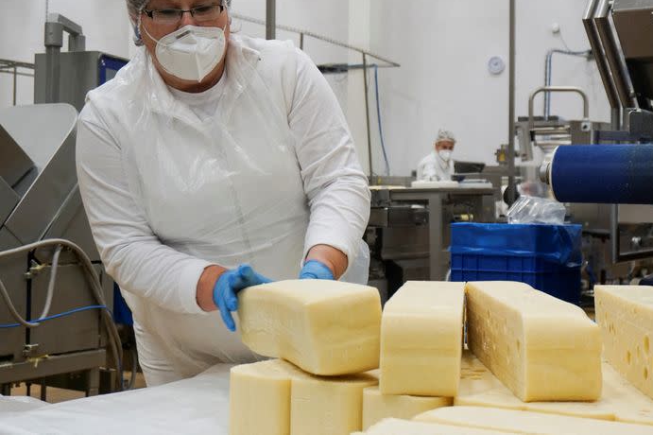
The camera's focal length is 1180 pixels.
the eyeglasses camera distance = 2.0 m
